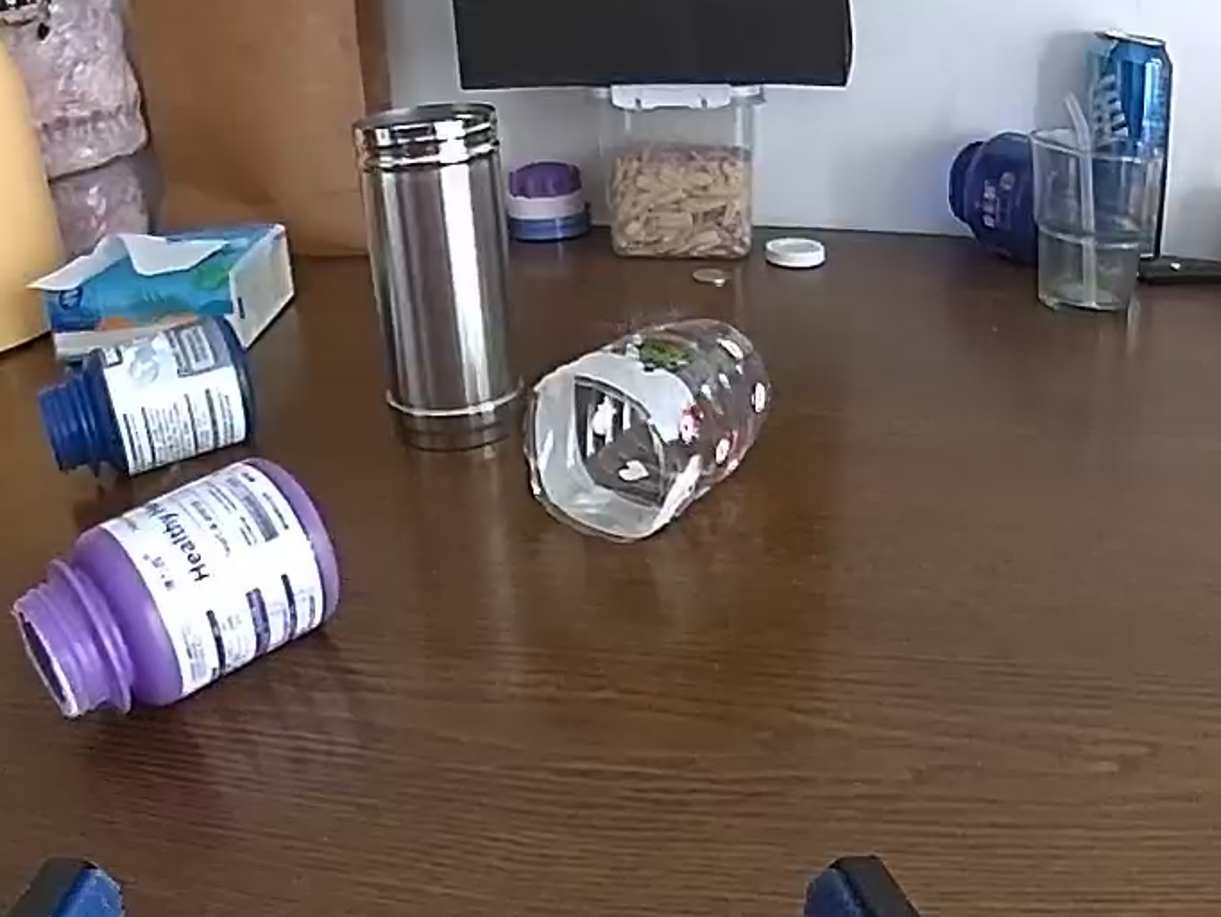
- Getting the dark blue bottle to the steel tumbler means moving it which way on screen, right or left?
= right
- If the fingers spread to 3.9 centimetres, is the steel tumbler too wide for them? (Y/N)
= Y
